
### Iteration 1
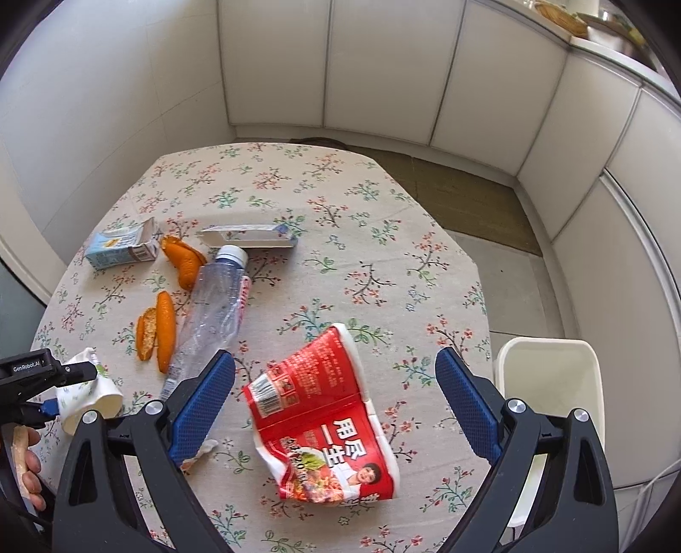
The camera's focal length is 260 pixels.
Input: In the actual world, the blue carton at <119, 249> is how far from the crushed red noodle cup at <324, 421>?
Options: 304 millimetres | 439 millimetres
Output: 304 millimetres
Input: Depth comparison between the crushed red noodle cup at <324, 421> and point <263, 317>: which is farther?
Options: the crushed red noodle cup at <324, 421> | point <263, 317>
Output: point <263, 317>
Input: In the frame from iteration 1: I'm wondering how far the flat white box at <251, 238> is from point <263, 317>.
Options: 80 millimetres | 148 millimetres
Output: 80 millimetres
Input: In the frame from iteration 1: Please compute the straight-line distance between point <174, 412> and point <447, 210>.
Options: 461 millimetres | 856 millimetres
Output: 856 millimetres

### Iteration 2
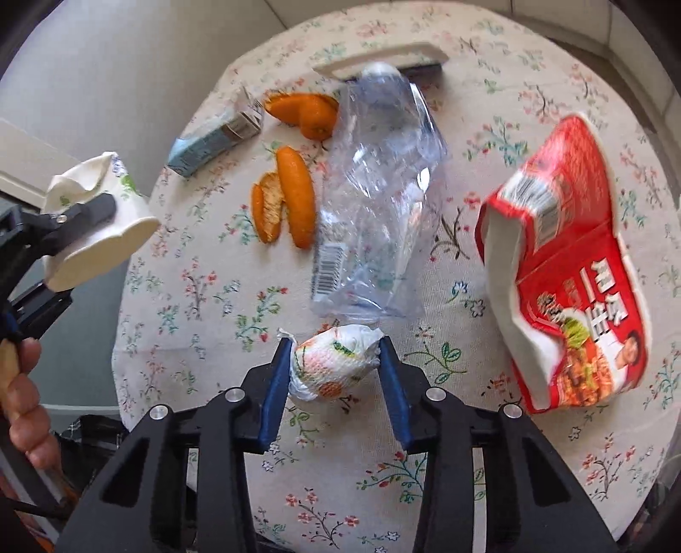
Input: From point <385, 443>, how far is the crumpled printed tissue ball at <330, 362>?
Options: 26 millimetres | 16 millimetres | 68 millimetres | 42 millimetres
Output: 68 millimetres
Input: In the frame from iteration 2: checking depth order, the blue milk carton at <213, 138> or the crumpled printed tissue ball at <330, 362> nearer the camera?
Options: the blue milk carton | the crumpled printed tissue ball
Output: the crumpled printed tissue ball
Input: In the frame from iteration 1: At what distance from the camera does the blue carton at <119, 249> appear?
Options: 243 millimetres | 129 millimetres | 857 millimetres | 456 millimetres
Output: 243 millimetres
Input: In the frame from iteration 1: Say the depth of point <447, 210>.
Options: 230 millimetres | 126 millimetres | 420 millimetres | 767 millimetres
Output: 767 millimetres
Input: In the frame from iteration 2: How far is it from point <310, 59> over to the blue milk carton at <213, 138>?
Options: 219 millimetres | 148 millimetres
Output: 148 millimetres
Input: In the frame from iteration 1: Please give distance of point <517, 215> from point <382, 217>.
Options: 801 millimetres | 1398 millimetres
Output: 801 millimetres
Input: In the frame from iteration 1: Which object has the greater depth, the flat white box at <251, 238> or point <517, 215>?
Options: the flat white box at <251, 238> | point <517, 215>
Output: point <517, 215>
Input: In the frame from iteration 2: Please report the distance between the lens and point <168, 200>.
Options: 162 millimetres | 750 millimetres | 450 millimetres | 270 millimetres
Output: 270 millimetres
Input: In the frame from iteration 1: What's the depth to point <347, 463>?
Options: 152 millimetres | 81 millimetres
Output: 152 millimetres
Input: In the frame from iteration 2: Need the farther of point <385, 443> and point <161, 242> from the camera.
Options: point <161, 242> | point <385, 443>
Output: point <161, 242>
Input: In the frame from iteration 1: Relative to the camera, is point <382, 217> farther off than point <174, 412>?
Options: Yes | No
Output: Yes
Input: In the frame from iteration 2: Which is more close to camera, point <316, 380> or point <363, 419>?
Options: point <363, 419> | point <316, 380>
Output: point <316, 380>
